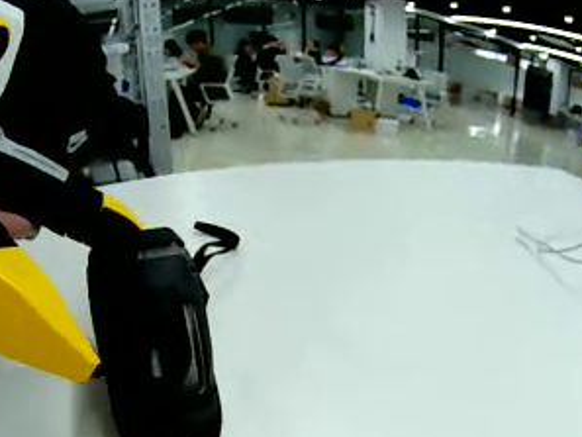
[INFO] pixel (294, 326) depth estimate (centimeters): 25
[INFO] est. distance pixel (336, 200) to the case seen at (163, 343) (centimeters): 31
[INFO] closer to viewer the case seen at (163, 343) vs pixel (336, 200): case seen at (163, 343)
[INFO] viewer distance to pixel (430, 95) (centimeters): 462
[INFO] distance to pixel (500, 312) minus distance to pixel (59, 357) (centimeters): 18
